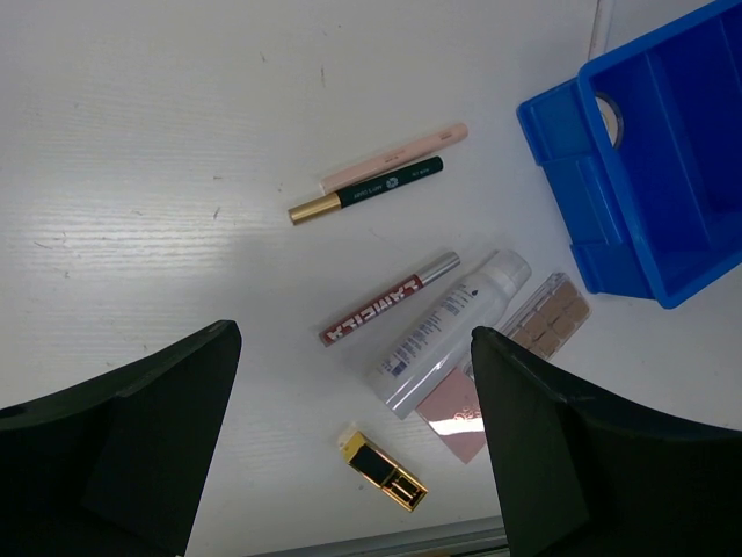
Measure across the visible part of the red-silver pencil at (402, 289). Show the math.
Real size ≈ 13.2 cm
Edge pixels: (321, 340), (457, 256)
Size in the image = √((457 − 321)² + (340 − 256)²) = 160 px
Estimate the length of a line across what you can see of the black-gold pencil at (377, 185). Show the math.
Real size ≈ 13.1 cm
Edge pixels: (290, 217), (442, 162)
Size in the image = √((442 − 290)² + (217 − 162)²) = 162 px
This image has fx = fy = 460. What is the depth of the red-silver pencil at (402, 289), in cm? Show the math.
Distance from the camera = focal length × real size ÷ size in the image = 460 × 13.2 ÷ 160 = 38.0 cm
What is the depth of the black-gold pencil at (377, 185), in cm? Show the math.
Distance from the camera = focal length × real size ÷ size in the image = 460 × 13.1 ÷ 162 = 37.2 cm
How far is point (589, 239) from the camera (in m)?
0.396
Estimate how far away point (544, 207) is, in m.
0.411
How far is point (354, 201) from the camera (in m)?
0.353
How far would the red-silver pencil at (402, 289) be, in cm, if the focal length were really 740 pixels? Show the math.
Distance from the camera = focal length × real size ÷ size in the image = 740 × 13.2 ÷ 160 = 61.0 cm
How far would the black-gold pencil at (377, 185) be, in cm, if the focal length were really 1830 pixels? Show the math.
Distance from the camera = focal length × real size ÷ size in the image = 1830 × 13.1 ÷ 162 = 148.0 cm
